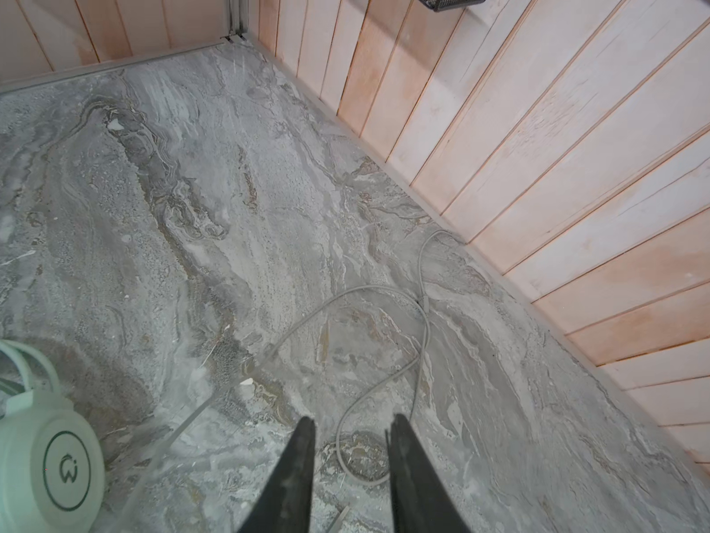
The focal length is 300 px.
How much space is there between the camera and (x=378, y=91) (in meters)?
0.506

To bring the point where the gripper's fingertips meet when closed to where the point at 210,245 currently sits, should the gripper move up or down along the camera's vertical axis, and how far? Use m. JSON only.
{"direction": "up", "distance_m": 0.074}

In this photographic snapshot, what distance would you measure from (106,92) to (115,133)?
8.2cm

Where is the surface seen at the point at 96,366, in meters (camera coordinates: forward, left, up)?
(0.291, 0.254, -0.092)

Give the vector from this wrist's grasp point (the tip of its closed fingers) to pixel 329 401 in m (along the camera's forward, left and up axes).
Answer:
(0.245, 0.027, -0.094)

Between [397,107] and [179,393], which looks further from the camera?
[397,107]

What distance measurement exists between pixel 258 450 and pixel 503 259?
1.484ft

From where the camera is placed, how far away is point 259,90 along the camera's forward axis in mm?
529

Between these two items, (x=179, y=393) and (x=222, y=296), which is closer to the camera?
(x=179, y=393)

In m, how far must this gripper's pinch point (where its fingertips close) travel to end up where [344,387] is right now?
0.269

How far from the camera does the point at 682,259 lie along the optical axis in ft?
1.197

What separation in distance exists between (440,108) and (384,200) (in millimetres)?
155

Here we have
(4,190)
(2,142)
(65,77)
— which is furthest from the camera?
(65,77)

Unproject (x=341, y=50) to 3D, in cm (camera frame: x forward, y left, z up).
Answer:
(51.3, 2.5, 35.3)

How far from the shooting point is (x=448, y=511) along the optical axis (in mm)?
62

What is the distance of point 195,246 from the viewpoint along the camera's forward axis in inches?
14.61

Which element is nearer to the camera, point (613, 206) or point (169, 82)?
point (613, 206)

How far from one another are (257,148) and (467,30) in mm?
332

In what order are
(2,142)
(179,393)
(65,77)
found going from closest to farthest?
(179,393), (2,142), (65,77)

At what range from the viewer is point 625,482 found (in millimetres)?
406

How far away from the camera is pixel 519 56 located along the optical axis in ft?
1.194

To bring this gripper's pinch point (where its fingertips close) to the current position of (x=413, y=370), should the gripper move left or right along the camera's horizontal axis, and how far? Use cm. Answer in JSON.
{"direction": "right", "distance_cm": 7.6}

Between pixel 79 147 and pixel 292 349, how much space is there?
0.374 metres

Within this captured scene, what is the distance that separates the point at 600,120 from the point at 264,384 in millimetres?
476

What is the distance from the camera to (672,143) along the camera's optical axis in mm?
321

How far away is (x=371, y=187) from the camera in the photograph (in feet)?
1.649

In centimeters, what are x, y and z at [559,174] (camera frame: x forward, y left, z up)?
(40.1, -27.4, 11.5)
